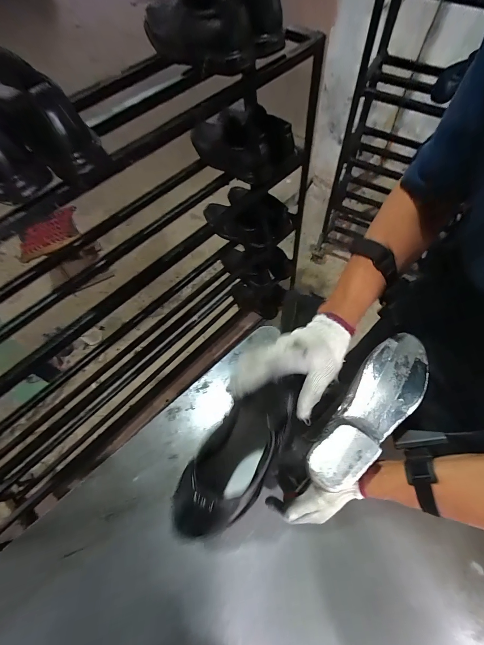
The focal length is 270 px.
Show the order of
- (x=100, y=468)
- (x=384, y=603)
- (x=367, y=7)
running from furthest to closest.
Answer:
(x=367, y=7), (x=100, y=468), (x=384, y=603)

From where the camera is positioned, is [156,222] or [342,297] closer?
[342,297]

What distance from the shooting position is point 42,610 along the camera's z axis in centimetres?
40.2

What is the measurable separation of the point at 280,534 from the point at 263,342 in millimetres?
371

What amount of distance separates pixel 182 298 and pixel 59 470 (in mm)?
875

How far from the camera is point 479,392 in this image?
40.1 centimetres

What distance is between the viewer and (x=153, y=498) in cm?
47.3

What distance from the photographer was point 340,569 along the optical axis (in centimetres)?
39.4

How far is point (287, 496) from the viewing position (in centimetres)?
41.2

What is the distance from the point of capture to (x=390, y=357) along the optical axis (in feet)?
1.245

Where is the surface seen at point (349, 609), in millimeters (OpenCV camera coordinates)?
(174, 467, 365)

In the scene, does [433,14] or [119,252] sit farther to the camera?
[433,14]

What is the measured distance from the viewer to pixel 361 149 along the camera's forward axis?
4.220ft

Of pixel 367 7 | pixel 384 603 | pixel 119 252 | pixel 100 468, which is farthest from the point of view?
pixel 367 7

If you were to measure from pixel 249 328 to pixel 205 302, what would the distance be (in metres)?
0.307

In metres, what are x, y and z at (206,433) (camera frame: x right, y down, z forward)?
(-0.069, 0.226, 0.523)

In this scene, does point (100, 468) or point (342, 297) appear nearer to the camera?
point (342, 297)

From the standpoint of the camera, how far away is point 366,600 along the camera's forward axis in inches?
14.46

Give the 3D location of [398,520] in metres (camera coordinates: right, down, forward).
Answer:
(0.280, 0.355, 0.417)

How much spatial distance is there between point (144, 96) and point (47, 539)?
0.808m

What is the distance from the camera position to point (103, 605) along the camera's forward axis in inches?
15.56

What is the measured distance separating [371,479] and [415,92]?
1302 mm

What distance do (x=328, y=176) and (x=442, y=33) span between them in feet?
2.261
